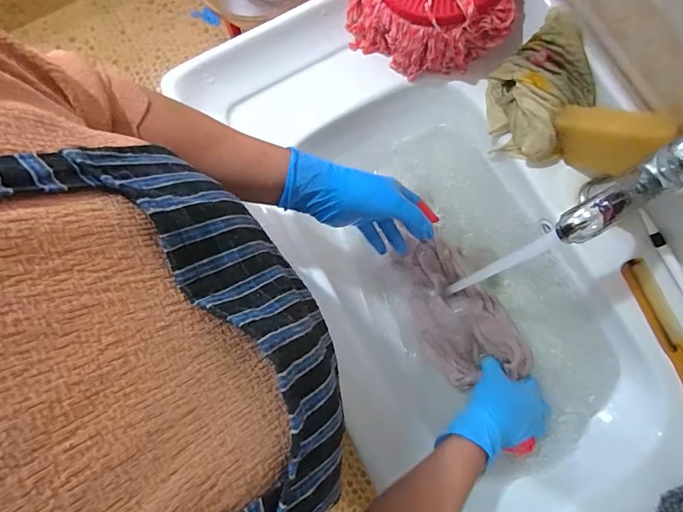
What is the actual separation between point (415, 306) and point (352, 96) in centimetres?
30.3

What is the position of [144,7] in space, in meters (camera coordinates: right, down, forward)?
(-0.736, -0.938, 1.575)

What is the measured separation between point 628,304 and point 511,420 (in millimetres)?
236

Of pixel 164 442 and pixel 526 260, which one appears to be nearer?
pixel 164 442

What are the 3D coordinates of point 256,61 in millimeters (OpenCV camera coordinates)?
(-108, -252, 531)

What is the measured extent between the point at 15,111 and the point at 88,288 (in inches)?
3.94

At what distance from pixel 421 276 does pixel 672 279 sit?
0.995 ft

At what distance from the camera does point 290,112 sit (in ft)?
1.840

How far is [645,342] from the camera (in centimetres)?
52.1

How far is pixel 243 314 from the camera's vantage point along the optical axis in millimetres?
225

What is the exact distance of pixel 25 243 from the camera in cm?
15.8

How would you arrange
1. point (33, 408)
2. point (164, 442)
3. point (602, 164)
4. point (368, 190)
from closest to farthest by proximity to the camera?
point (33, 408), point (164, 442), point (368, 190), point (602, 164)

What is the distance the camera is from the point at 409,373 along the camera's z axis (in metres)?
0.538

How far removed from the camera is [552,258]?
521 millimetres

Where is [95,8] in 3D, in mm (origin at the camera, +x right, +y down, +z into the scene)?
(-941, -956, 1626)

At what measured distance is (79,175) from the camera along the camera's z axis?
19.1cm

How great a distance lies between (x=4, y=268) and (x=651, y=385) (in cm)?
64.4

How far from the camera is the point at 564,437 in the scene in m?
0.510

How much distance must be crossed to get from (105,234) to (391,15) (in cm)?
44.9

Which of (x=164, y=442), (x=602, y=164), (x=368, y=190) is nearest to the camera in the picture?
(x=164, y=442)

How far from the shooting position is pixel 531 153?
48.9 centimetres

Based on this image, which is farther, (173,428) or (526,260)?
(526,260)

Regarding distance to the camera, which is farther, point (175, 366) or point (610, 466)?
point (610, 466)
